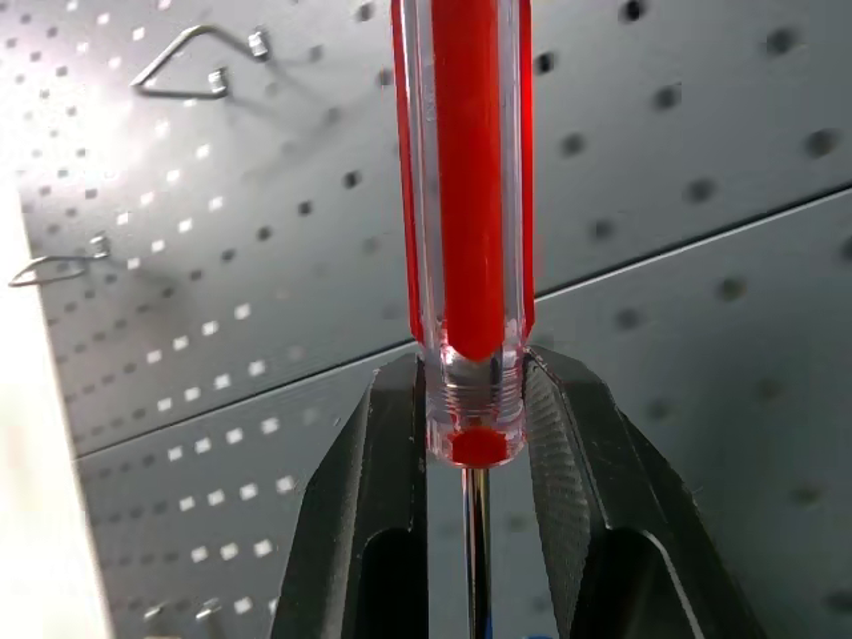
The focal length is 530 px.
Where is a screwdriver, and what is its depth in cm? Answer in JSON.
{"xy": [462, 52], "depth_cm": 7.9}
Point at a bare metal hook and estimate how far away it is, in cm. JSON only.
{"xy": [256, 47], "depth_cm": 21.5}
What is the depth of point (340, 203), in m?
0.206
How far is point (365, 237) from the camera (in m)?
0.203
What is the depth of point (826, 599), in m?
0.140
